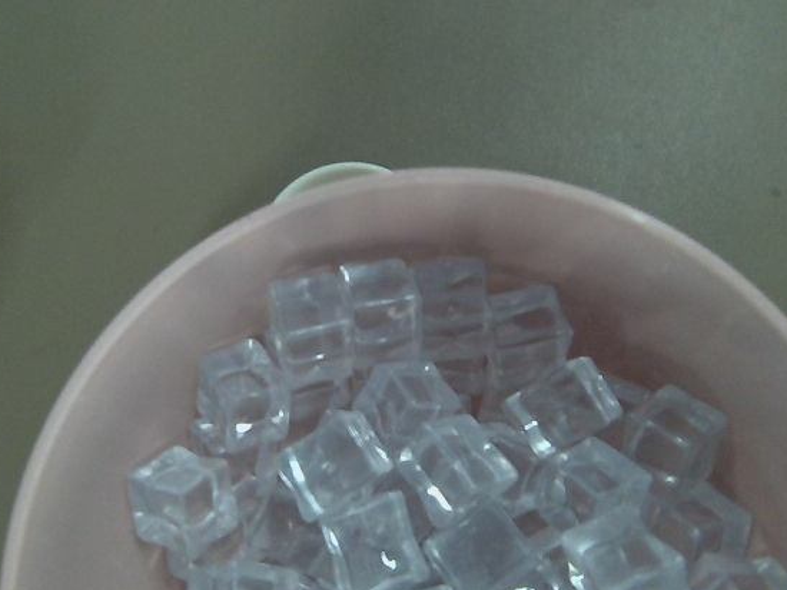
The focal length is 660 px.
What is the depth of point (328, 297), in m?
0.183
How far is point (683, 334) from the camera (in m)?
0.171
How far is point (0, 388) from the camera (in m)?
0.256
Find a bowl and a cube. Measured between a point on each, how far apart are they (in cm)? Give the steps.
Bowl: pixel (658, 308), depth ≈ 17.0 cm
Cube: pixel (242, 394), depth ≈ 19.0 cm
Gap across the image ≈ 11.3 cm
Depth gap = 19.0 - 17.0 = 2.0 cm
Straight-line distance = sqrt(gap across the image^2 + depth gap^2) = sqrt(11.3^2 + 2.0^2) = 11.5 cm
